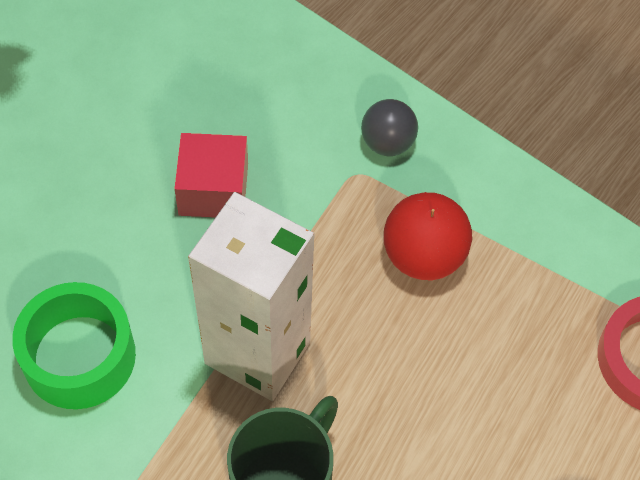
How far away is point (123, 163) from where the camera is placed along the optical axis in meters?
1.159

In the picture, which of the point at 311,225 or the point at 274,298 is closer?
the point at 274,298

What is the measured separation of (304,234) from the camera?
89.3cm

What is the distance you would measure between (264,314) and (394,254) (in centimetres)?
20.6

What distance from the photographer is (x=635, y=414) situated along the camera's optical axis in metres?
1.047

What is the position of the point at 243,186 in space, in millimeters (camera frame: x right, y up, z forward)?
(-70, 49, 1108)

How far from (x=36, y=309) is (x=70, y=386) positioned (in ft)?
0.256

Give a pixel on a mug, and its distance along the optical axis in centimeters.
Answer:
[284, 445], 100.4 centimeters

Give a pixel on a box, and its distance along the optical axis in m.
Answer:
(253, 294), 0.876 m

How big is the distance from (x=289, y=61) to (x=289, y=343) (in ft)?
1.140

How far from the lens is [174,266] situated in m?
1.107

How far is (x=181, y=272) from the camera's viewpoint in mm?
1104

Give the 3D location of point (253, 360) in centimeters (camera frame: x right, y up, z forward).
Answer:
(-5.4, -9.8, 98.7)

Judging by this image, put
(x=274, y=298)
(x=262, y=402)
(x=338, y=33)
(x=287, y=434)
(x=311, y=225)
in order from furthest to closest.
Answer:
(x=338, y=33) → (x=311, y=225) → (x=262, y=402) → (x=287, y=434) → (x=274, y=298)

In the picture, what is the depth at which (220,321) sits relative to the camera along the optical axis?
0.956 metres

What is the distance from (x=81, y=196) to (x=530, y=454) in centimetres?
47.3

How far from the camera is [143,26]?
4.061 ft

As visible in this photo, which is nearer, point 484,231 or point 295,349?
point 295,349

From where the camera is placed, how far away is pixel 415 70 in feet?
7.086
